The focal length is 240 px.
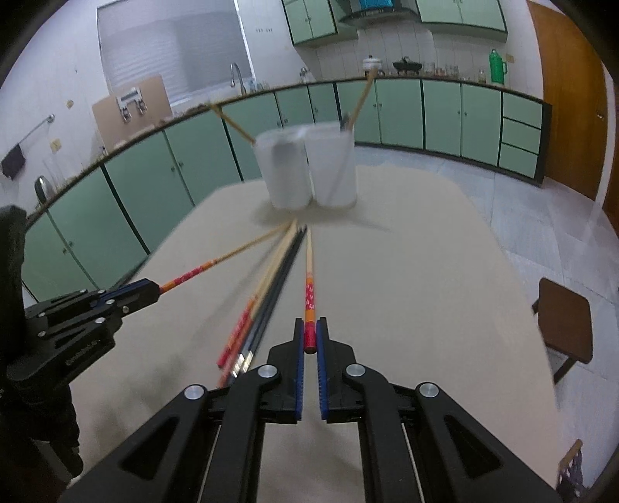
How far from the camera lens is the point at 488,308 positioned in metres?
0.182

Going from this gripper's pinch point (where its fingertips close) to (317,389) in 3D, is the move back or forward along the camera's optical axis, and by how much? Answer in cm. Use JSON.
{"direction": "forward", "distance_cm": 3.9}

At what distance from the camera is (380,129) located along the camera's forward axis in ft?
6.719

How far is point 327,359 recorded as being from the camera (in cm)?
8.7

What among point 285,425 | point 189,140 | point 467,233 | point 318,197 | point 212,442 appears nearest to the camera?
point 212,442

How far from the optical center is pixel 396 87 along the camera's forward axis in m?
1.620

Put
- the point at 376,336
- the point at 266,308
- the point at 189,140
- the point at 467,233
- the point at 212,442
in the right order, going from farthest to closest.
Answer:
the point at 189,140 → the point at 467,233 → the point at 266,308 → the point at 376,336 → the point at 212,442

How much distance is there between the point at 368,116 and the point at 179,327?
249.8cm

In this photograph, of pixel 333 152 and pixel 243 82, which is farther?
pixel 243 82

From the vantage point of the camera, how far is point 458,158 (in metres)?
1.693

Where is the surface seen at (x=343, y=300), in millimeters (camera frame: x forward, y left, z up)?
(231, -33, -36)

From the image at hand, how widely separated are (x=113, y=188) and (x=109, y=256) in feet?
1.383

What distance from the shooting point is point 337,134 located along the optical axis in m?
0.277

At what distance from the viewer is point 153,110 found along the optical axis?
1107mm

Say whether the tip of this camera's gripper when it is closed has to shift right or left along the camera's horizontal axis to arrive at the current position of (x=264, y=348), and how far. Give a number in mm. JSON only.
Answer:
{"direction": "left", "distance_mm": 43}

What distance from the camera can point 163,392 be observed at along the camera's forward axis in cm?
17.8

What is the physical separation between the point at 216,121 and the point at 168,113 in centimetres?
37.8

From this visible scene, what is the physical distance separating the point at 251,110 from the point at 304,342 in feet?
6.081

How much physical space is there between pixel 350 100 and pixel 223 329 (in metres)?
2.561

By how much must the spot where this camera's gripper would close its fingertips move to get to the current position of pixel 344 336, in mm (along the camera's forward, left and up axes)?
(72, -30, -27)

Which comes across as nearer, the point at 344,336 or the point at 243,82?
the point at 344,336

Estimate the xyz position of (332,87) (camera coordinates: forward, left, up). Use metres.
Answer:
(1.979, -0.235, 1.841)

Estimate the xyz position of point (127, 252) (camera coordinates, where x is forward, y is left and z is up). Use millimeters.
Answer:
(1188, 1161, 72)

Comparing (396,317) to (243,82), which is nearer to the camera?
(396,317)

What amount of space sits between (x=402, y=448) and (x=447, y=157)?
236.6cm

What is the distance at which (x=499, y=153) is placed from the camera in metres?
1.365

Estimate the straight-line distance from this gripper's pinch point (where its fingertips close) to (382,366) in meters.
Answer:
0.085
